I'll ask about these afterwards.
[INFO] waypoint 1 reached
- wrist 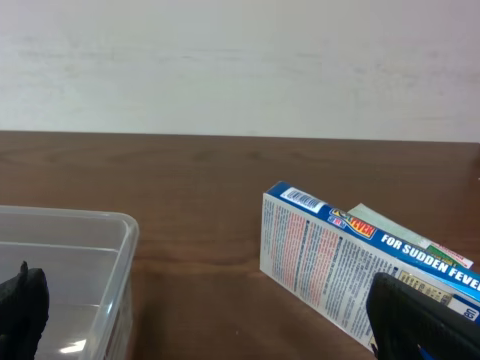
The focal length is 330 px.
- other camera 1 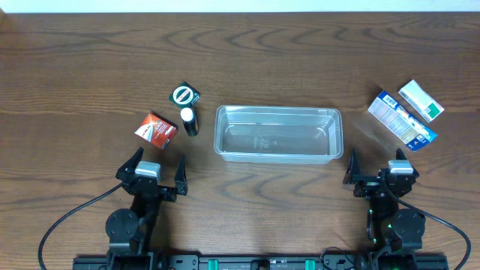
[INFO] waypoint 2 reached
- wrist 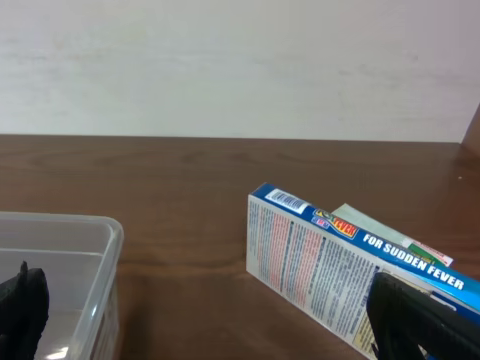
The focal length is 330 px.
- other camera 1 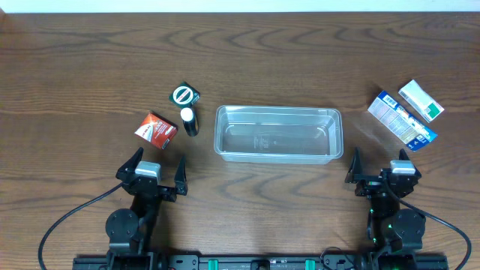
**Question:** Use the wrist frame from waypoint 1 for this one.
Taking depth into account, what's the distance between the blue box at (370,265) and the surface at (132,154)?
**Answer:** 41.1 cm

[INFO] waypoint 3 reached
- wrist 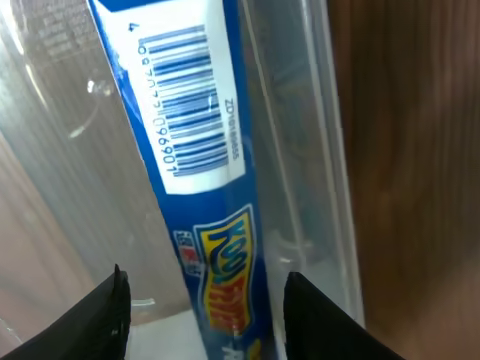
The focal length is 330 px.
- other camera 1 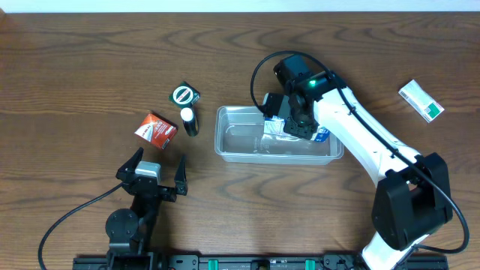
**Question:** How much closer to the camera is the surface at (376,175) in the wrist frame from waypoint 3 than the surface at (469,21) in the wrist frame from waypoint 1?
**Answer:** 34.0 cm

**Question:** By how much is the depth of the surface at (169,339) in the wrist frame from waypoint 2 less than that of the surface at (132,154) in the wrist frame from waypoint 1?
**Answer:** 26.6 cm

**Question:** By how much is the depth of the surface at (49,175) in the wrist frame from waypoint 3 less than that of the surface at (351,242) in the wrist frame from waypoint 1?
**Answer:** 7.4 cm

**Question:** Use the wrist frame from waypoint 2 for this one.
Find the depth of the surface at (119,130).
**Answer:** 57.8 cm

